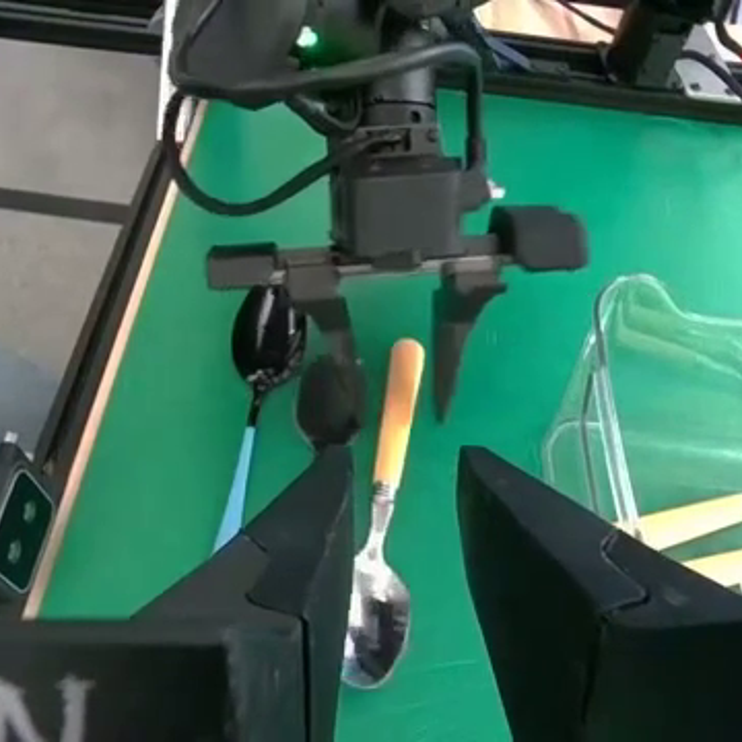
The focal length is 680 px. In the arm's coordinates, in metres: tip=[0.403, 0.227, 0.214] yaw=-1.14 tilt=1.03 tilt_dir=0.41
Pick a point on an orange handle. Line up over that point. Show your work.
Orange handle: pixel (409, 351)
Where the gripper would land: (365, 728)
Error right in the picture ≈ 0.024 m
Error up in the picture ≈ 0.183 m
Picture right, in the arm's axes = (cos(yaw), sin(yaw)) = (cos(-1.14), sin(-1.14)) = (0.418, -0.909)
Picture up, in the arm's axes = (-sin(yaw), cos(yaw)) = (0.909, 0.418)
Move = error right × picture right + error up × picture up = 0.024 × (0.418, -0.909) + 0.183 × (0.909, 0.418) = (0.176, 0.055) m
Goal = tip + move = (0.403, 0.227) + (0.176, 0.055) = (0.579, 0.282) m
Distance to move = √(0.176² + 0.055²) = 0.184 m
Lined up before the move (within 0.02 m)? 0.184 ≥ 0.02, so no
